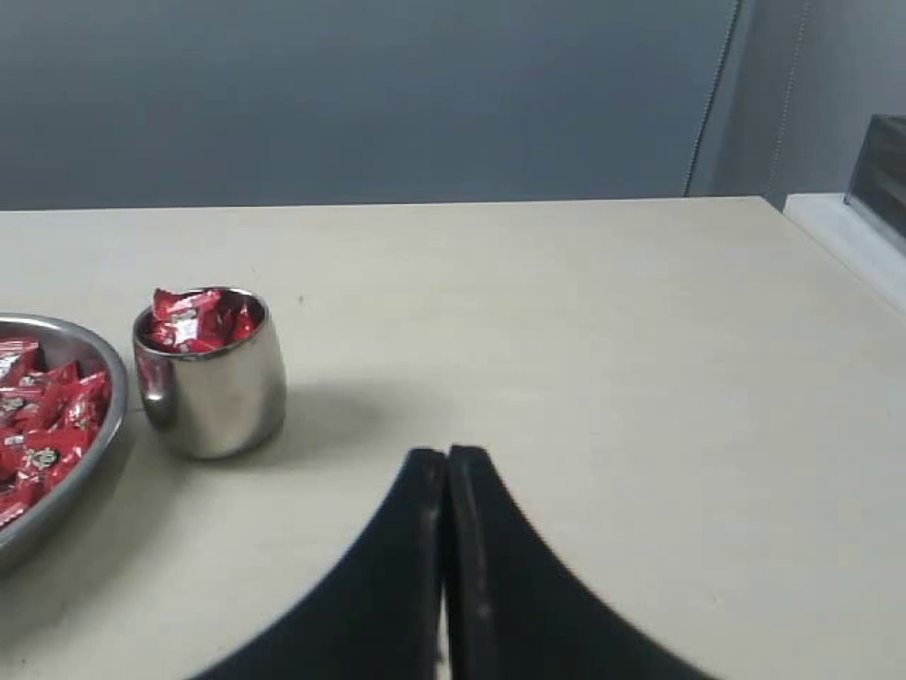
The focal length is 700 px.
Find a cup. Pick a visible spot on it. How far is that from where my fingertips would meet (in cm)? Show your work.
Where the fingertips would meet: at (447, 496), depth ≈ 12.0 cm
Cup: at (213, 390), depth ≈ 34.9 cm
Ahead = object depth - fingertip depth = 34.9 - 12.0 = 22.9 cm
Right of the fingertips ≈ -11.8 cm
Down from the fingertips ≈ 0.7 cm
Straight-line distance = √(ahead² + right² + down²) = √(22.9² + (-11.8)² + 0.7²) = 25.8 cm
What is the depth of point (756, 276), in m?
0.56
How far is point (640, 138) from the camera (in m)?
0.95
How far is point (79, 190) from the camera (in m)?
0.94
